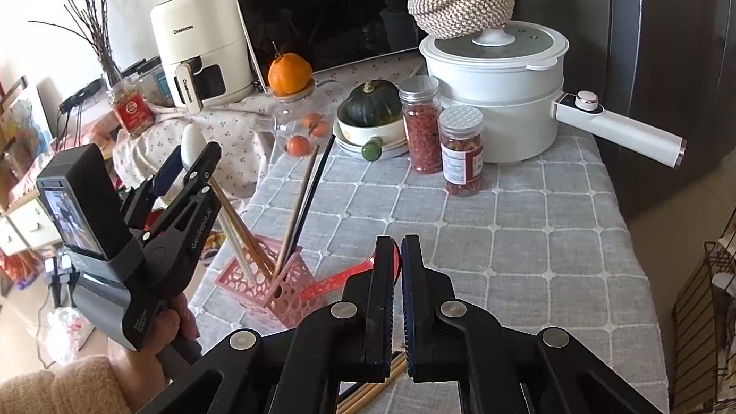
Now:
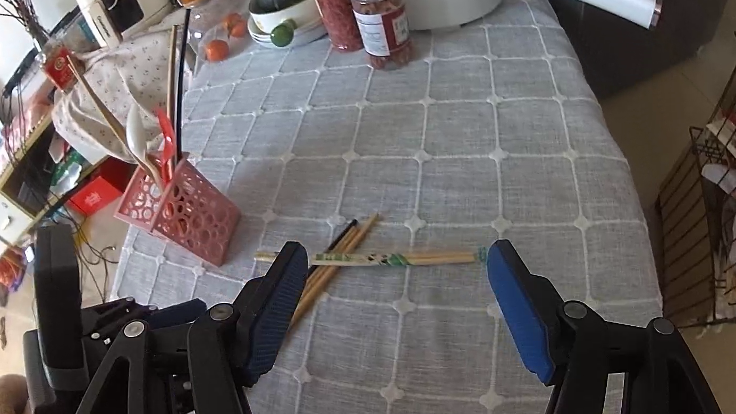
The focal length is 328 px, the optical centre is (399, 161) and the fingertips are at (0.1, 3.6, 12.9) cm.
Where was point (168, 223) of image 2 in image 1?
[264, 296]
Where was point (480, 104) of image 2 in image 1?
[536, 232]
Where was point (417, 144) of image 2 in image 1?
[486, 262]
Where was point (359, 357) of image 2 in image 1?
out of view
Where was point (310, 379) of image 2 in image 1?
out of view
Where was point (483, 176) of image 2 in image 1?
[536, 291]
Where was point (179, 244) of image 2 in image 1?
[267, 312]
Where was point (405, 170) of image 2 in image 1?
[475, 283]
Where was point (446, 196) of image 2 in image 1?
[507, 305]
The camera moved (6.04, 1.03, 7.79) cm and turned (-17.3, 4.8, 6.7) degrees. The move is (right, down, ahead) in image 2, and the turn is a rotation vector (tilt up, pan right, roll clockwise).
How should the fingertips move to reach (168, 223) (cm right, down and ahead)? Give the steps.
Same point in image 1: (264, 296)
Lens distortion: too large to triangulate
Depth by eye ≈ 21.9 cm
Right of the camera ≈ -19.1 cm
Down from the camera ≈ 5.1 cm
From the fingertips = (right, down, depth) - fingertips = (-19.1, 5.1, 21.9) - (0.1, 3.6, 12.9) = (-19.2, 1.5, 9.0) cm
If I closed now, would that point be between the fingertips? no
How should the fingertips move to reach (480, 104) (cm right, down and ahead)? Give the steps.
Same point in image 1: (536, 232)
Lens distortion: too large to triangulate
Depth by eye ≈ 33.0 cm
Right of the camera ≈ 8.4 cm
Down from the camera ≈ -5.9 cm
From the fingertips = (right, down, depth) - fingertips = (8.4, -5.9, 33.0) - (0.1, 3.6, 12.9) = (8.3, -9.5, 20.1) cm
If I closed now, would that point be between the fingertips? no
